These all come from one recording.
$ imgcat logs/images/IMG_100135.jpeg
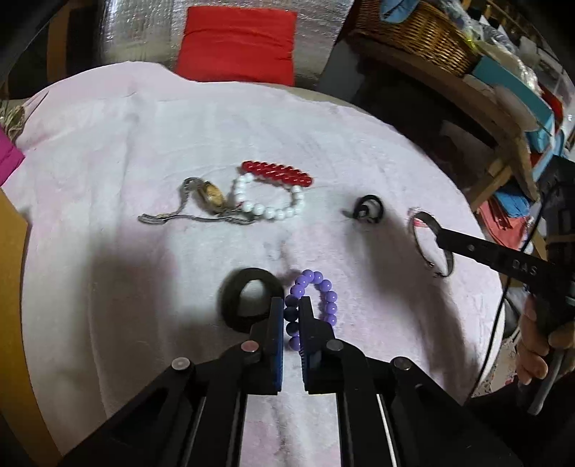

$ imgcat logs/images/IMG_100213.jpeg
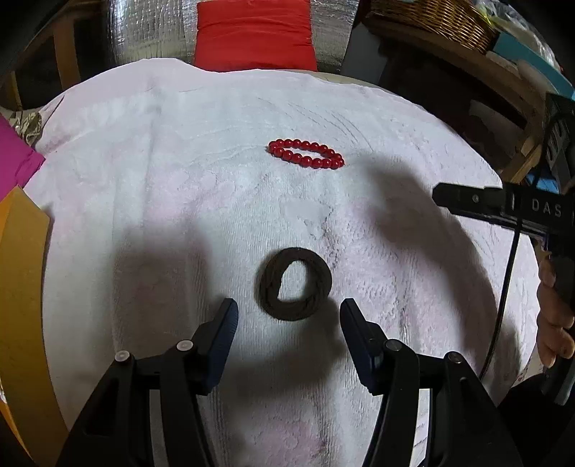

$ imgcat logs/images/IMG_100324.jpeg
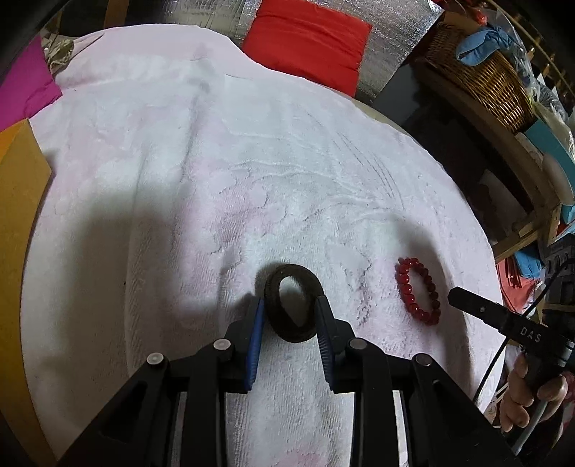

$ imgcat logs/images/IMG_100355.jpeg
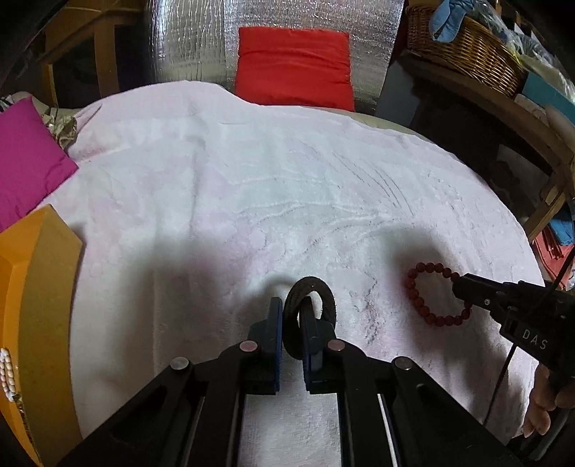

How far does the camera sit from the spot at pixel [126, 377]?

4.2 inches

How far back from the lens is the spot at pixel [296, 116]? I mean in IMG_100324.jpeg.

10.4 inches

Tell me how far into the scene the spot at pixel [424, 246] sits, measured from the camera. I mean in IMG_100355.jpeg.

8.0 inches

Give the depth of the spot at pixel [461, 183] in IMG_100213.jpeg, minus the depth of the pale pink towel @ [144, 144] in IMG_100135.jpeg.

1.4 inches

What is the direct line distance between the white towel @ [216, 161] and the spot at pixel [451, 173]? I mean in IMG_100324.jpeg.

38.8 inches

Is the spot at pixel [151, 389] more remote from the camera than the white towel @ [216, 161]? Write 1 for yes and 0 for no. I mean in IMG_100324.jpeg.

0

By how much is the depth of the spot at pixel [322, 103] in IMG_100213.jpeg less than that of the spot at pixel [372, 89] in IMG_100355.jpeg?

17.3 inches

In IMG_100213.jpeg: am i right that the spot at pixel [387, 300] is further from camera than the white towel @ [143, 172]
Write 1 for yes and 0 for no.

0

